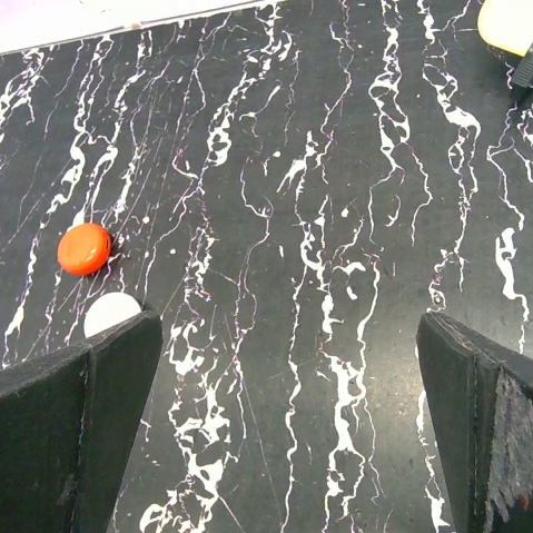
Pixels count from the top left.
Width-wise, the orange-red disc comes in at 4.8 cm.
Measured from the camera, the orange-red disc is 38.9 cm away.
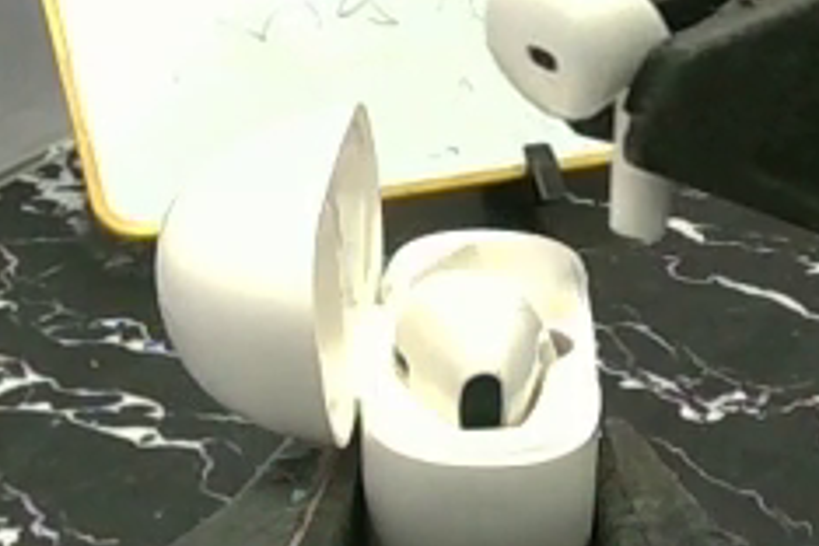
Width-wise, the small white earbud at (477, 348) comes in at 1.4 cm.
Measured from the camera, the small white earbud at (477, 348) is 11.9 cm away.
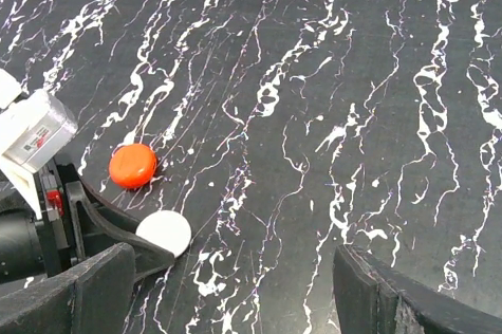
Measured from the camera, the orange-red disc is 41.9 cm away.
